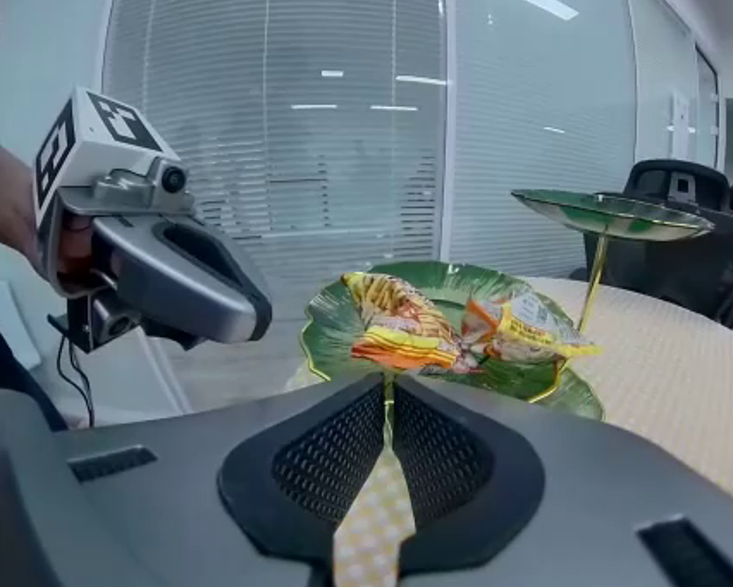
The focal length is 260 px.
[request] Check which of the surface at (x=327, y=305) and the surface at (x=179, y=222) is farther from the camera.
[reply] The surface at (x=327, y=305), it's more distant.
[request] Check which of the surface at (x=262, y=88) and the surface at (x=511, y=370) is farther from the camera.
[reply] The surface at (x=262, y=88), it's more distant.
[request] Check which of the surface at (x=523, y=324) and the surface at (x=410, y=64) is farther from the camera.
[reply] The surface at (x=410, y=64), it's more distant.
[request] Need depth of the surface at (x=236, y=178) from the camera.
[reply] The camera is 67.0cm from the surface at (x=236, y=178).
